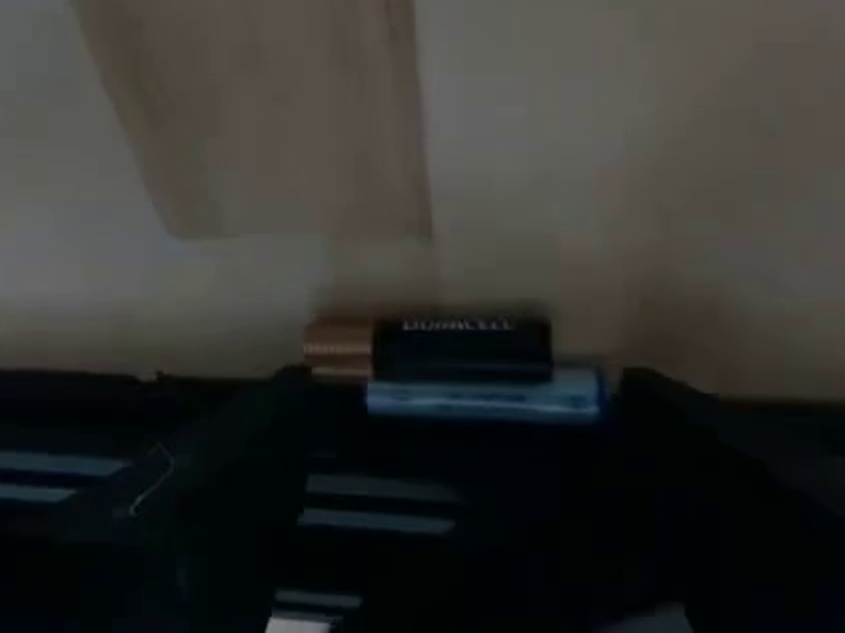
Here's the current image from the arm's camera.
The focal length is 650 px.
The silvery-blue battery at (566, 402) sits 16 mm from the gripper's fingertips.
